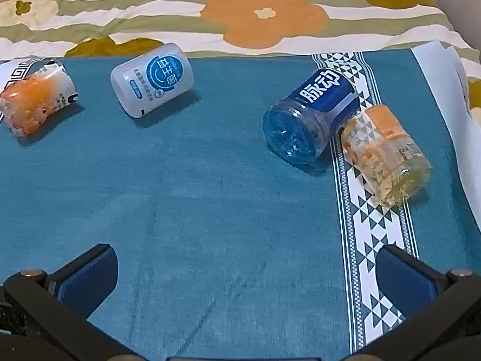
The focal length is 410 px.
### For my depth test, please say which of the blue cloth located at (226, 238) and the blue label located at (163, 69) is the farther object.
The blue label

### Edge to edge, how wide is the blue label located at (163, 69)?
~1.5 in

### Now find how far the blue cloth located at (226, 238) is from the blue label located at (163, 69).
~7.3 in

